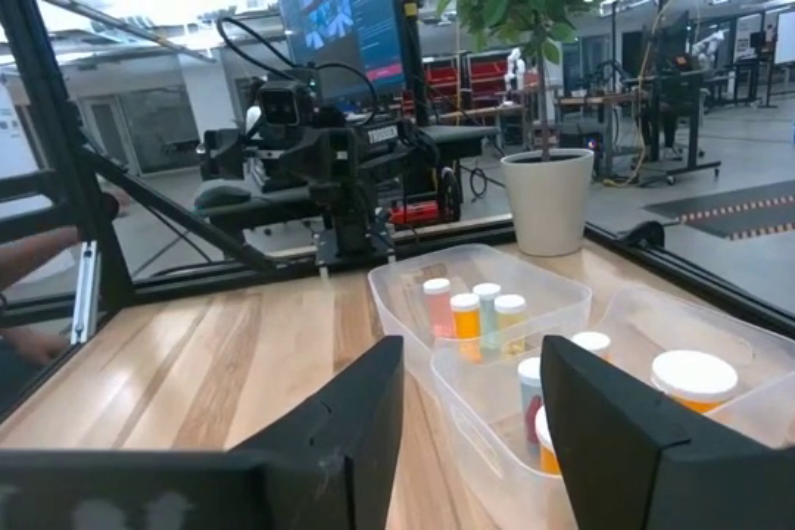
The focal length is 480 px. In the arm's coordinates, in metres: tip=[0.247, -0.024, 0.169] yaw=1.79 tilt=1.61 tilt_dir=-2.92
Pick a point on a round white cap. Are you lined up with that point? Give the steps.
Round white cap: pixel (692, 374)
Where the gripper would land if it went straight down: below the image
Offset right in the image ~ 0.142 m
Offset up in the image ~ 0.155 m
Image right, in the arm's axes = (cos(yaw), sin(yaw)) = (cos(1.79), sin(1.79)) = (-0.217, 0.976)
Image up, in the arm's axes = (-sin(yaw), cos(yaw)) = (-0.976, -0.217)
Move = offset right * image right + offset up * image up = 0.142 * (-0.217, 0.976) + 0.155 * (-0.976, -0.217) = (-0.182, 0.105) m
New position = tip + move = (0.247, -0.024) + (-0.182, 0.105) = (0.065, 0.081) m
Length of the move = sqrt((-0.182)**2 + 0.105**2) = 0.210 m
Lined up (within 0.02 m)? 0.210 >= 0.02, so no
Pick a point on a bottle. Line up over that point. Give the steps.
Bottle: pixel (465, 302)
Where the gripper would land if it went straight down: below the image
Offset right in the image ~ 0.019 m
Offset up in the image ~ 0.317 m
Image right, in the arm's axes = (cos(yaw), sin(yaw)) = (cos(1.79), sin(1.79)) = (-0.217, 0.976)
Image up, in the arm's axes = (-sin(yaw), cos(yaw)) = (-0.976, -0.217)
Move = offset right * image right + offset up * image up = 0.019 * (-0.217, 0.976) + 0.317 * (-0.976, -0.217) = (-0.314, -0.050) m
New position = tip + move = (0.247, -0.024) + (-0.314, -0.050) = (-0.067, -0.074) m
Length of the move = sqrt((-0.314)**2 + (-0.050)**2) = 0.318 m
Already lined up (within 0.02 m)? 0.318 >= 0.02, so no
